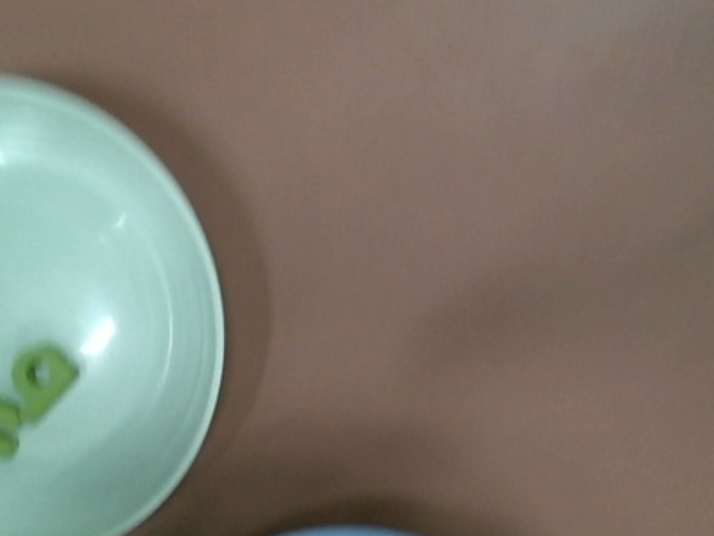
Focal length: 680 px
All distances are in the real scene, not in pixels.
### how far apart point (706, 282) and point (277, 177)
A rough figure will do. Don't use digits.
Seventeen centimetres

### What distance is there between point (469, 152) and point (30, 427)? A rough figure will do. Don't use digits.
Twenty-two centimetres

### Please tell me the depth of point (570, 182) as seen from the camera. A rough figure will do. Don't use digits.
Twenty-seven centimetres

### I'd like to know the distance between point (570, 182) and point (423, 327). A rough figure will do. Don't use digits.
Eight centimetres

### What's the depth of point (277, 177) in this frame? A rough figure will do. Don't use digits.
Twenty-eight centimetres

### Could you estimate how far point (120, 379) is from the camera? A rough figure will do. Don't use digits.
Twenty-nine centimetres

